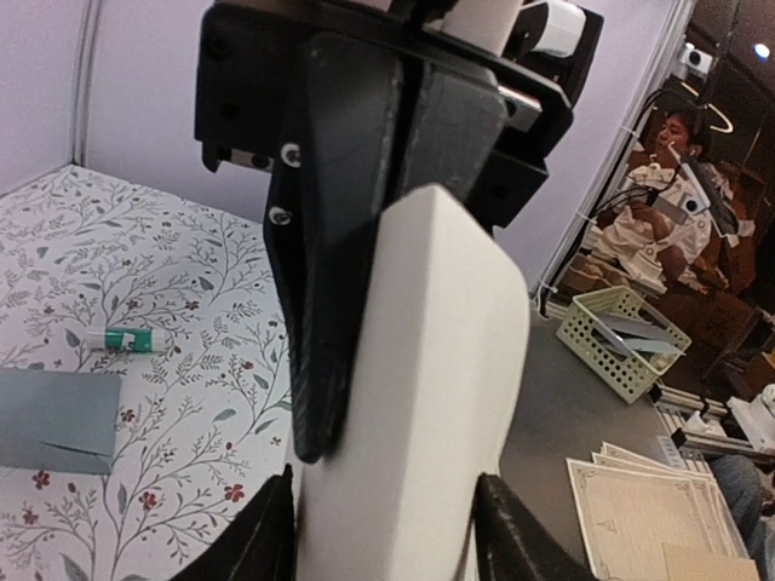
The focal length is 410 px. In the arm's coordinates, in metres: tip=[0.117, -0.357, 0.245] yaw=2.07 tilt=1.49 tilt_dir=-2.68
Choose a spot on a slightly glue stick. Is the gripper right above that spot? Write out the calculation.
Slightly glue stick: pixel (109, 338)
Spot straight below the gripper: below the image
Offset right in the image ≈ -0.219 m
Offset up in the image ≈ 0.223 m
Image right, in the arm's axes = (cos(yaw), sin(yaw)) = (cos(2.07), sin(2.07)) = (-0.479, 0.878)
Image up, in the arm's axes = (-sin(yaw), cos(yaw)) = (-0.878, -0.479)
Move = offset right · image right + offset up · image up = -0.219 · (-0.479, 0.878) + 0.223 · (-0.878, -0.479) = (-0.091, -0.299) m
New position = tip + move = (0.117, -0.357) + (-0.091, -0.299) = (0.026, -0.656) m
Distance to move = √((-0.091)² + (-0.299)²) = 0.313 m
Lined up (within 0.02 m)? 0.313 ≥ 0.02, so no
